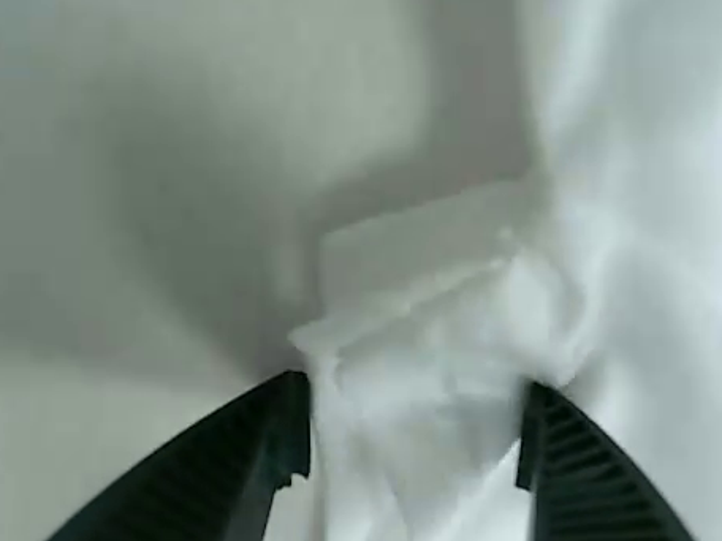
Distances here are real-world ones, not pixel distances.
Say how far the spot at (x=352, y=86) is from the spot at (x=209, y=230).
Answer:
3.3 centimetres
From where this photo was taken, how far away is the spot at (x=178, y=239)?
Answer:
11.7 centimetres
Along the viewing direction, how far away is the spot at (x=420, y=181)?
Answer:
12.0 centimetres
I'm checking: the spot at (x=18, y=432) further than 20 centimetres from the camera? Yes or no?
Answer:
no
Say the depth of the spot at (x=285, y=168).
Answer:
11.3 centimetres
